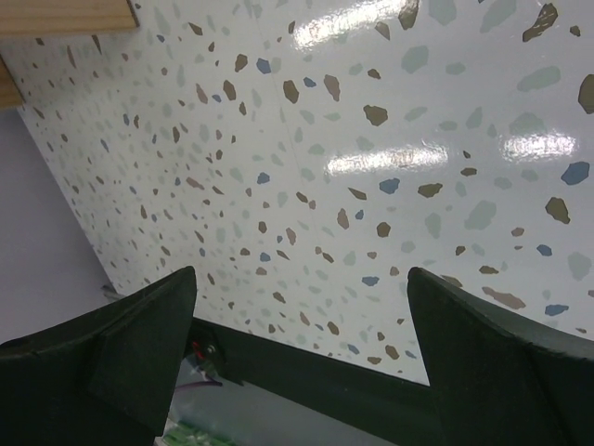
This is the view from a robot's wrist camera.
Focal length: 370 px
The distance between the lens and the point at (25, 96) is 23.4 in.
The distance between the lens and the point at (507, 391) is 3.0 in.
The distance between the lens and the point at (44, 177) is 27.8 in.
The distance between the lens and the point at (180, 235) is 20.3 in.
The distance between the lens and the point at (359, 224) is 12.8 in.
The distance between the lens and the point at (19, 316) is 27.3 in.
